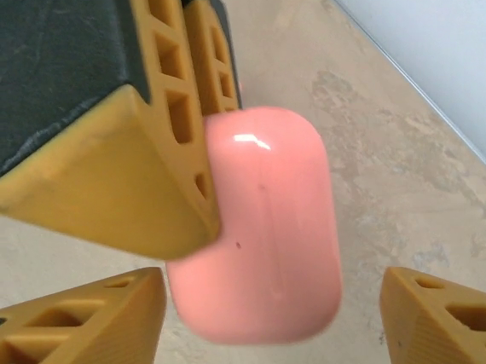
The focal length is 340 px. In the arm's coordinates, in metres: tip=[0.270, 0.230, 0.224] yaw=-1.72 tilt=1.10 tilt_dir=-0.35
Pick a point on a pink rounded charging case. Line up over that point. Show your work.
Pink rounded charging case: at (262, 286)
Going straight down, the gripper lands at: (273, 283)
Gap right in the image ~ -0.009 m
Gap up in the image ~ -0.005 m
Image right, in the arm's axes = (cos(yaw), sin(yaw)) = (cos(-1.72), sin(-1.72)) = (-0.149, -0.989)
Image up, in the arm's axes = (-sin(yaw), cos(yaw)) = (0.989, -0.149)
Move = gap right * image right + gap up * image up = -0.009 * (-0.149, -0.989) + (-0.005) * (0.989, -0.149) = (-0.004, 0.010) m
Target = tip + move = (0.270, 0.230) + (-0.004, 0.010) = (0.266, 0.240) m
Length of the move = sqrt((-0.004)**2 + 0.010**2) = 0.011 m
Lined up before the move (within 0.02 m)? 0.011 < 0.02, so yes
